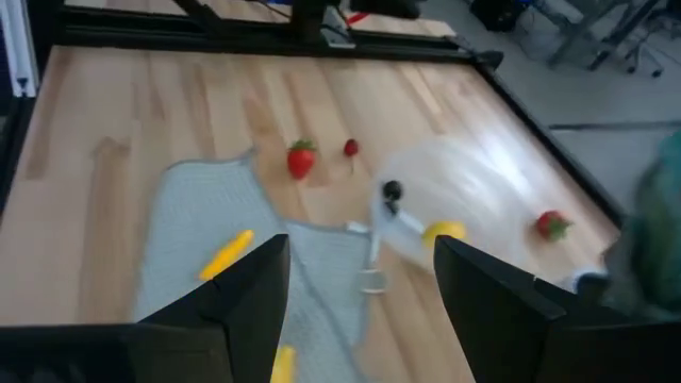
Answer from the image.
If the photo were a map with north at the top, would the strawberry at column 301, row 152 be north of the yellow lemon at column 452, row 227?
yes
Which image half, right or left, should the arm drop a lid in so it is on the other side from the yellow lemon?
left
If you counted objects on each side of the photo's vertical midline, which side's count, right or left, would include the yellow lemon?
right
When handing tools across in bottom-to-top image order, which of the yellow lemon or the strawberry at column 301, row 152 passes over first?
the yellow lemon
